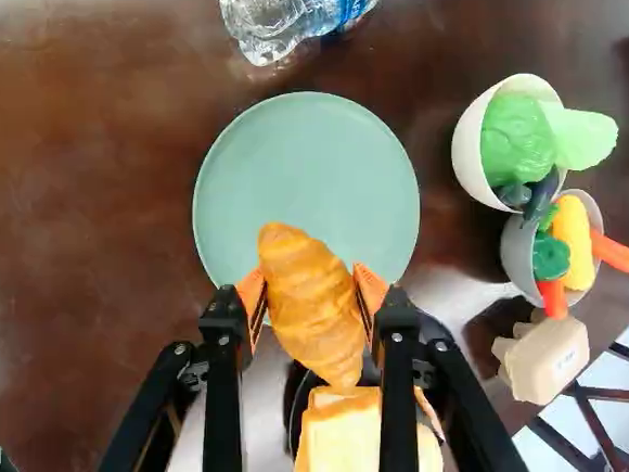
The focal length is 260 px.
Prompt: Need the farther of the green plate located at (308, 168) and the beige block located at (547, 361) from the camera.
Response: the beige block

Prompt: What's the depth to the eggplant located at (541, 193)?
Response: 299mm

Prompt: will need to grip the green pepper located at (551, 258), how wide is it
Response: 45mm

